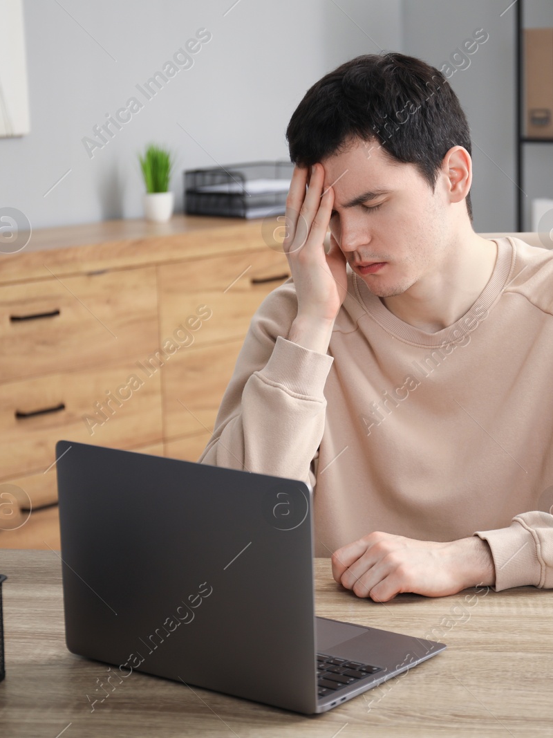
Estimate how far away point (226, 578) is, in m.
1.026
